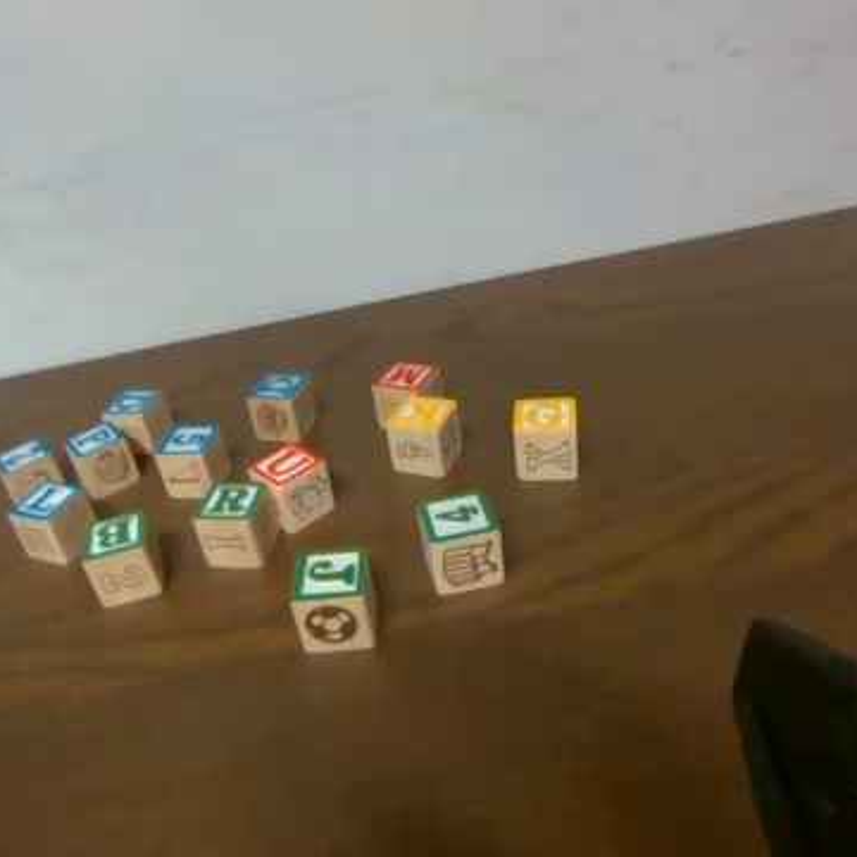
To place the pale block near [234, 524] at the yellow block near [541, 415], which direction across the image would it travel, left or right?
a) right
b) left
a) right

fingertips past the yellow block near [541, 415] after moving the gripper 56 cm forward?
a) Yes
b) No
a) Yes

